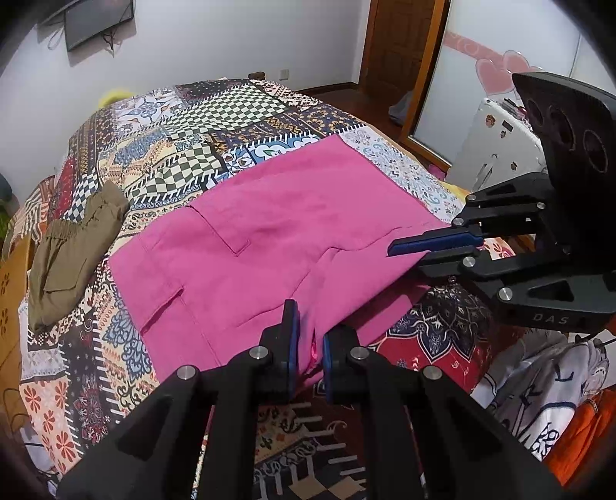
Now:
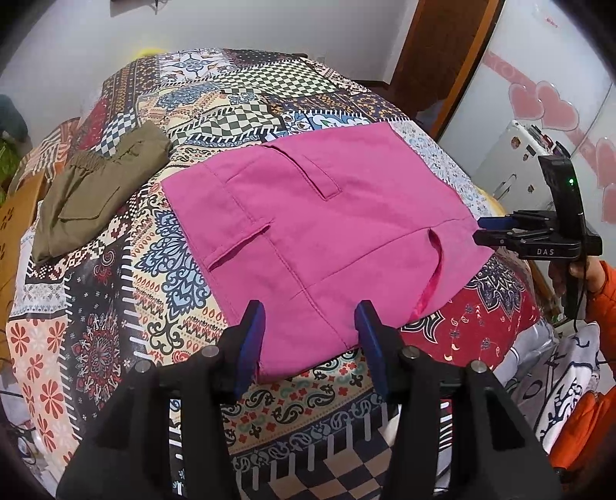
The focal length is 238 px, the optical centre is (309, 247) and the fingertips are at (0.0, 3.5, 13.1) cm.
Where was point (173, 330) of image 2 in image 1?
[134, 392]
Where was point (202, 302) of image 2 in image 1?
[149, 368]
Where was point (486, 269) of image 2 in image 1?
[438, 302]
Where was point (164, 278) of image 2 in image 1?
[122, 349]
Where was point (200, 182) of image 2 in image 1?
[134, 254]
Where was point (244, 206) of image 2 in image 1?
[164, 272]
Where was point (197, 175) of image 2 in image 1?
[132, 247]
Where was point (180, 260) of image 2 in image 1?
[131, 332]
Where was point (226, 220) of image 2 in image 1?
[152, 287]
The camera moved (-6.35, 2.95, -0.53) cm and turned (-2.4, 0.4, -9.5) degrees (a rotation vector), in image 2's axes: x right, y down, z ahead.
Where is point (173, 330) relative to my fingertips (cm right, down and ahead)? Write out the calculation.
Same point in image 1: (134, 392)
Lens distortion: too large to triangulate
Depth by eye ≈ 12.4 cm
Right of the camera ≈ -8.5 cm
Down from the camera ≈ 5.2 cm
From the fingertips = (right, down, depth) - fingertips = (-8.5, 5.2, 12.4) - (0.0, 3.5, 13.1) = (-8.5, 1.7, -0.7) cm
If I closed now, would that point be between the fingertips? no
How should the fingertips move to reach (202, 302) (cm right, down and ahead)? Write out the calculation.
Same point in image 1: (149, 368)
Lens distortion: too large to triangulate
Depth by eye ≈ 13.5 cm
Right of the camera ≈ -6.7 cm
Down from the camera ≈ 3.4 cm
From the fingertips = (right, down, depth) - fingertips = (-6.7, 3.4, 13.5) - (0.0, 3.5, 13.1) = (-6.7, -0.1, 0.4) cm
If I closed now, would that point be between the fingertips? no
